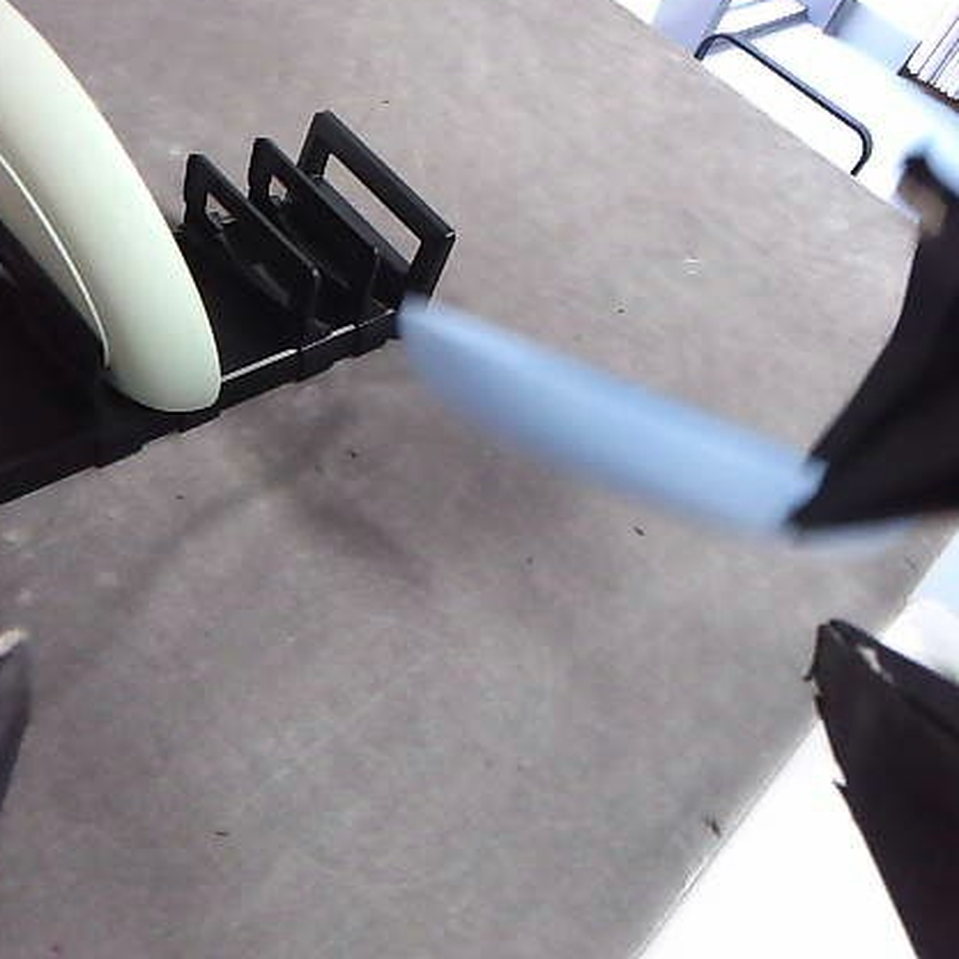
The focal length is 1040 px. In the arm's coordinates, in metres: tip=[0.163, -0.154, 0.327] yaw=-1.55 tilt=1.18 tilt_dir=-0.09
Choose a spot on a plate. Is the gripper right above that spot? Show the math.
Plate: at (592, 428)
Spot straight below the gripper: below the picture
Offset right in the picture ≈ 0.094 m
Offset up in the picture ≈ 0.187 m
Picture right, in the arm's axes = (cos(yaw), sin(yaw)) = (cos(-1.55), sin(-1.55)) = (0.021, -1.000)
Picture up, in the arm's axes = (-sin(yaw), cos(yaw)) = (1.000, 0.021)
Move = offset right · picture right + offset up · picture up = 0.094 · (0.021, -1.000) + 0.187 · (1.000, 0.021) = (0.189, -0.090) m
New position = tip + move = (0.163, -0.154) + (0.189, -0.090) = (0.352, -0.244) m
Length of the move = √(0.189² + (-0.090)²) = 0.209 m
Lined up (within 0.02 m)? 0.209 ≥ 0.02, so no
